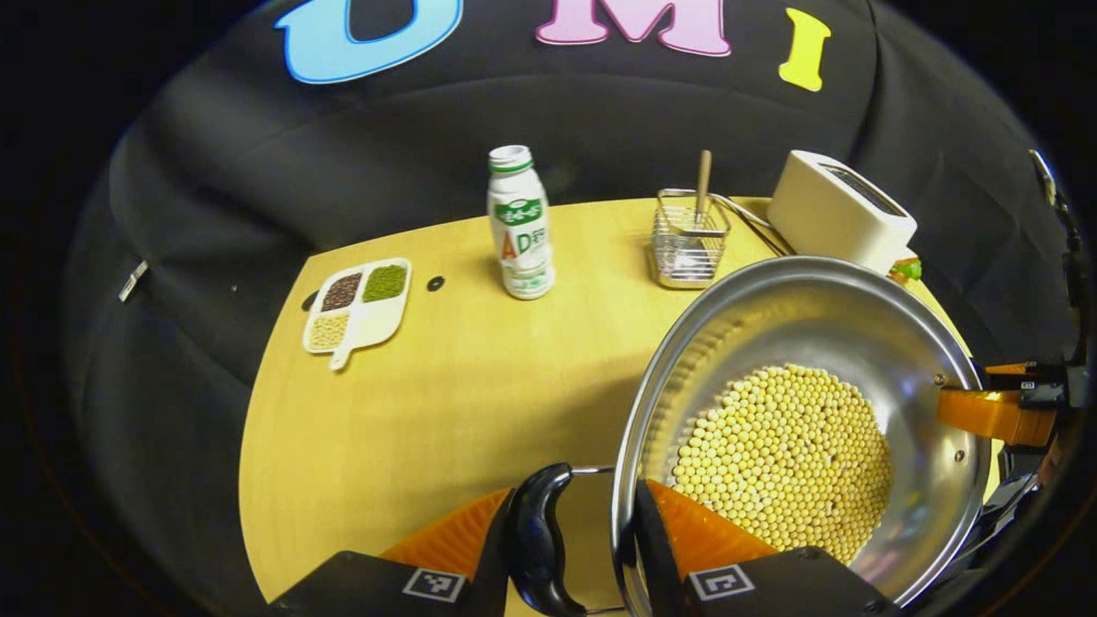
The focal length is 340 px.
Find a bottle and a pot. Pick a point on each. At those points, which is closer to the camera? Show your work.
Bottle: at (521, 223), depth ≈ 32.4 cm
Pot: at (799, 372), depth ≈ 20.8 cm
Compare the depths: 20.8 < 32.4
Closer: pot
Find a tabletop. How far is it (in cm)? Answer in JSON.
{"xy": [443, 393], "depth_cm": 34.7}
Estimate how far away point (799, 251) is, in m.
0.444
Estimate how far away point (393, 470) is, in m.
0.292
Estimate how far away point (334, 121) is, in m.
0.347
